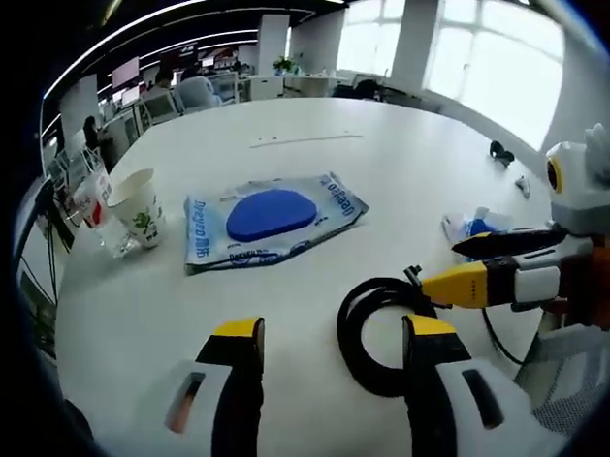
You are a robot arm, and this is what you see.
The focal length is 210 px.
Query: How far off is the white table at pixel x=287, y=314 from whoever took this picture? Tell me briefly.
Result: About 17.1 centimetres.
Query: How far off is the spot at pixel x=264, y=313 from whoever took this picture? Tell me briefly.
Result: About 17.1 centimetres.
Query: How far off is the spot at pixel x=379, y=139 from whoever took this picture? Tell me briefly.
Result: About 48.6 centimetres.
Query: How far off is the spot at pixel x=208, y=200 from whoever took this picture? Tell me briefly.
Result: About 25.9 centimetres.
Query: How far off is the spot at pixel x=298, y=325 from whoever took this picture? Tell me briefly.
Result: About 16.3 centimetres.
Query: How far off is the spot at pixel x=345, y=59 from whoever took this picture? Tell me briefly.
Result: About 311.4 centimetres.
